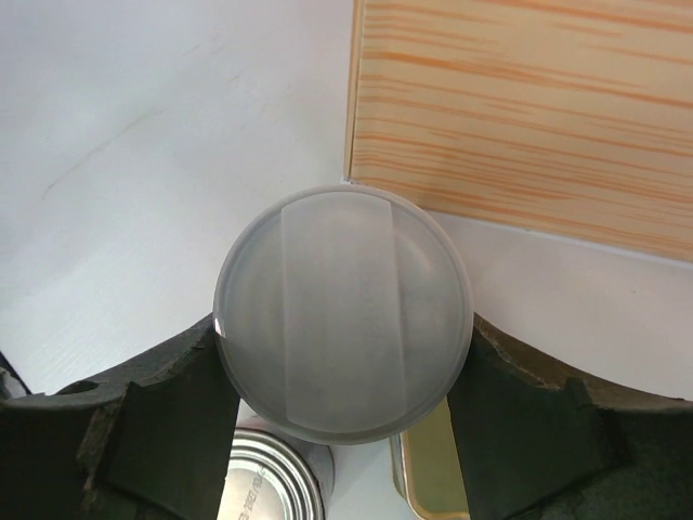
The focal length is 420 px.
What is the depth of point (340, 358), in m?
0.107
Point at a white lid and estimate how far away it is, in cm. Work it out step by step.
Pixel: (344, 319)
Endpoints: (318, 189), (370, 440)
Size in the image = √((370 - 318)² + (440 - 189)²) = 256 px
Physical size ≈ 6.7 cm
Distance = focal length × physical size / size in the image = 420 × 6.7 / 256 = 11.0 cm
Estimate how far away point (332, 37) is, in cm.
36.6
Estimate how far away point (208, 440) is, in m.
0.100
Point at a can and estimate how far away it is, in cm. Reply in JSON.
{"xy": [279, 476], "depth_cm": 17.2}
